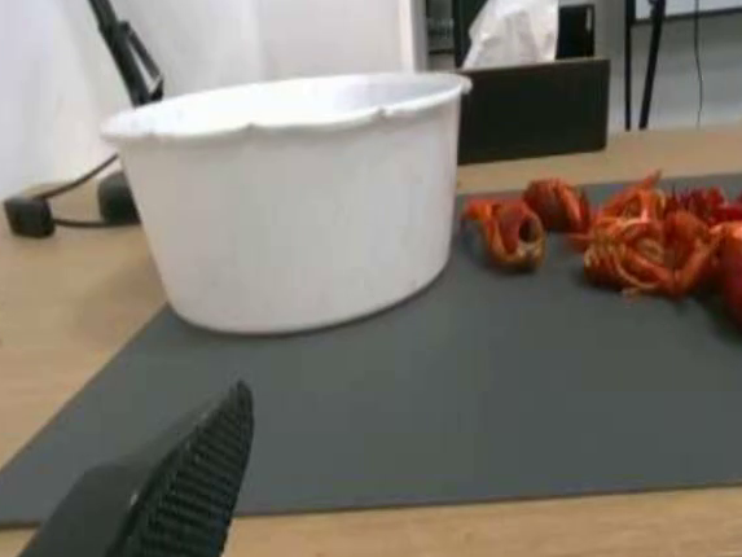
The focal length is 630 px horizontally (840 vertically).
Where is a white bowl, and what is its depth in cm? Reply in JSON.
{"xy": [295, 200], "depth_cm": 31.6}
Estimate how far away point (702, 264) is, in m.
0.338
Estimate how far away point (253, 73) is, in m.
0.759
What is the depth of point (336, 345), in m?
0.334
